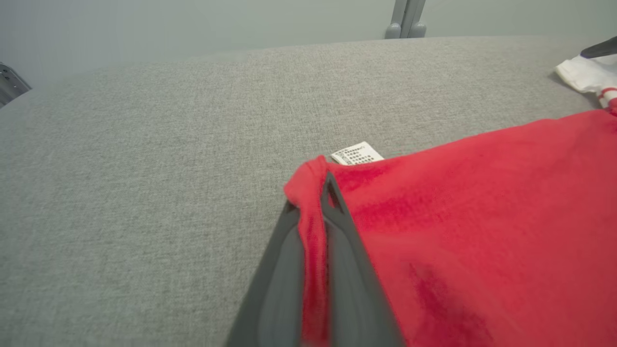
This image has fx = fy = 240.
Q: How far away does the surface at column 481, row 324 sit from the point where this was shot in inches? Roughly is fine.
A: Around 4 inches.
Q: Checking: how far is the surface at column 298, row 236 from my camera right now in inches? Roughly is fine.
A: Around 3 inches.
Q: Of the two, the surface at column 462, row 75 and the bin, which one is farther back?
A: Not visible.
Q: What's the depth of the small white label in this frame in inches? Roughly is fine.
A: Around 6 inches.
